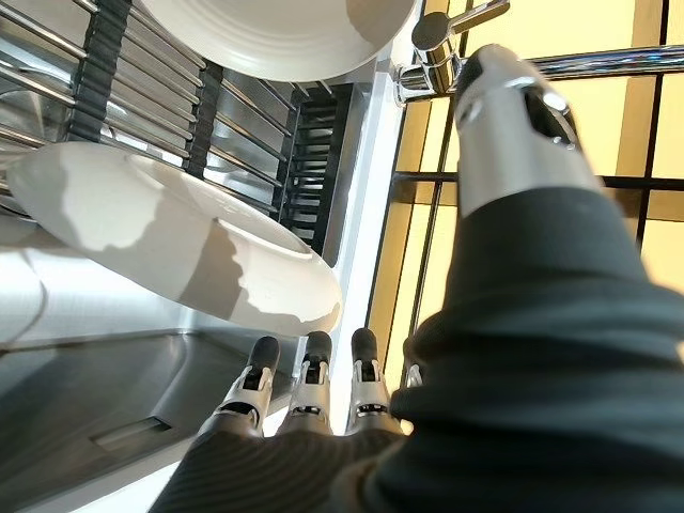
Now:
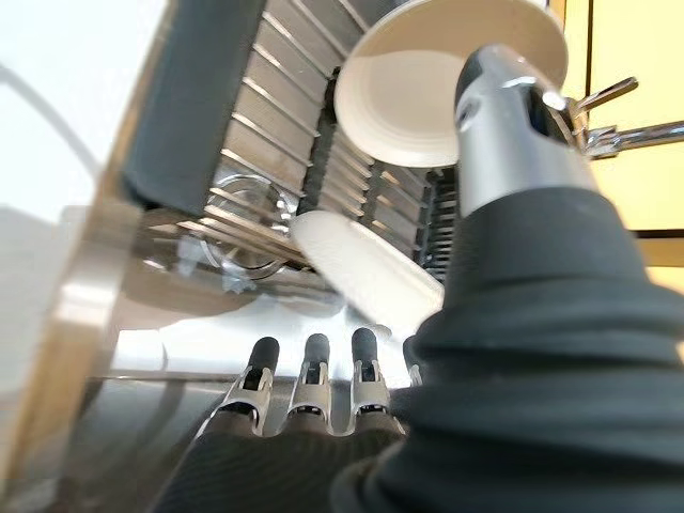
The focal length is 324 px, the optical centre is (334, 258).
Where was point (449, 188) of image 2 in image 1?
[320, 113]
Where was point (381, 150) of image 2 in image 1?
[217, 49]
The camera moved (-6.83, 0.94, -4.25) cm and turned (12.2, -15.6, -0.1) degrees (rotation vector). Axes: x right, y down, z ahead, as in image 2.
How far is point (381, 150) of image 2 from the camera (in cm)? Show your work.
Same point in image 1: (217, 49)
Lens distortion: small
Corrected for the turn = (217, 49) rotated by (-12.2, 15.6, 0.1) degrees = (317, 144)
Shift in x = 317 - 381 = -64 px
Pixels from centre = 317 - 334 = -17 px
Depth = (focal length * move right - pixels from centre * move ahead) / shift = (324 * (-6.83) - (-17) * (-4.25)) / (-64) = (-2212.92 - 72.25) / (-64) = -2285.17 / (-64) = 35.7 cm
